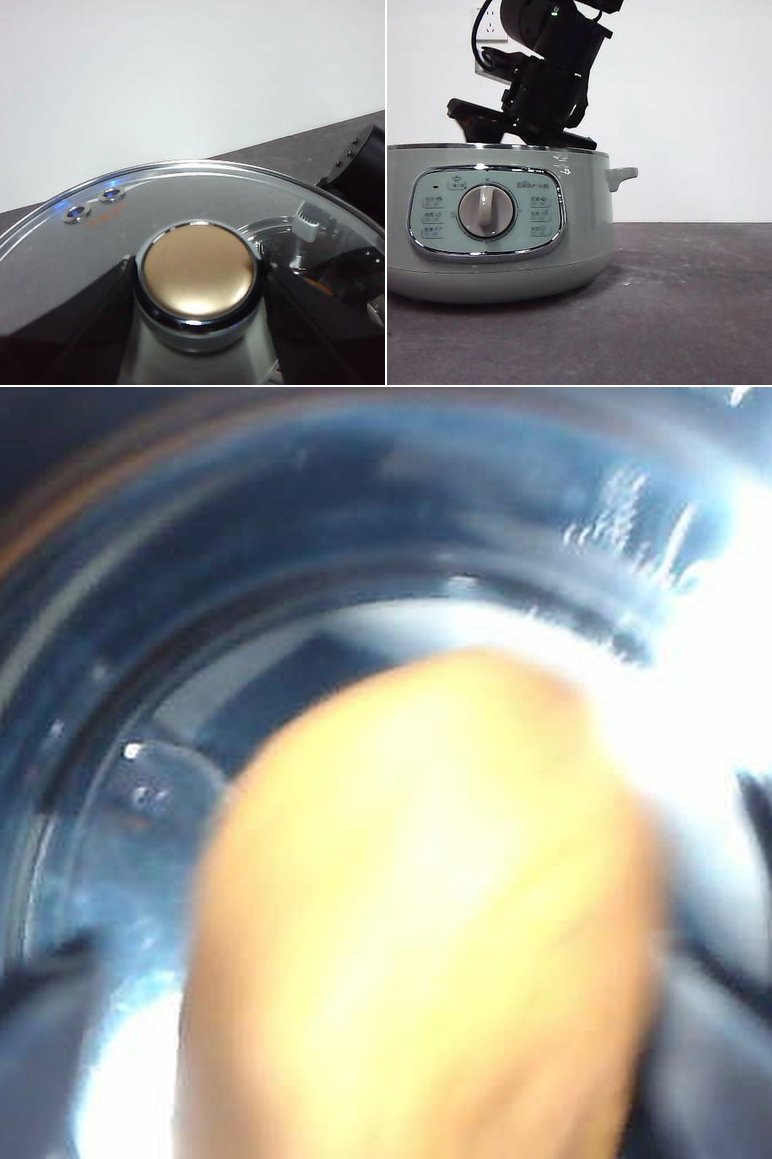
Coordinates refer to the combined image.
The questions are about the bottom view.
Aligning the claw with the orange-brown potato @ 425,896 in the tool frame takes 0.5 cm right and 2.1 cm up.
